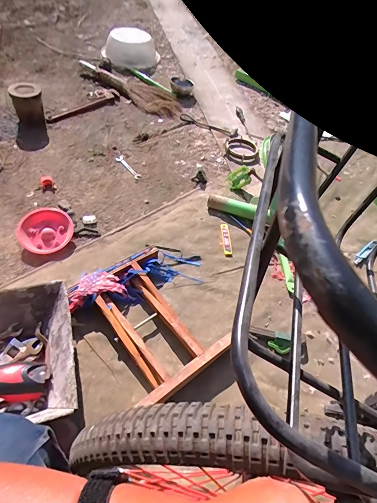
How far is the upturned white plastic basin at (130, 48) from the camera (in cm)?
163.9
